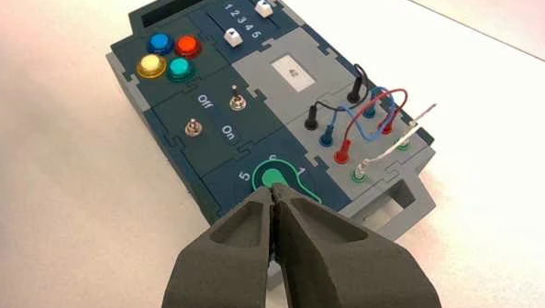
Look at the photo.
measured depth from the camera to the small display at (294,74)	42.5 centimetres
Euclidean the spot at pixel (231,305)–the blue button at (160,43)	41.2 centimetres
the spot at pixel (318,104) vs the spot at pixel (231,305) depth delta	33.7 centimetres
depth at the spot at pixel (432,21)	59.2 centimetres
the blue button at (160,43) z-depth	43.3 centimetres
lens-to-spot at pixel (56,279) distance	40.3 centimetres
